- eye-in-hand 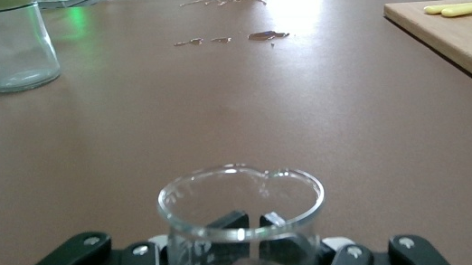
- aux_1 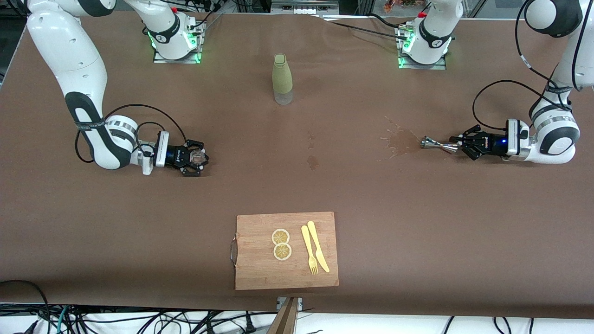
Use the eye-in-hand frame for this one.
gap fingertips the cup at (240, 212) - 2.2 cm
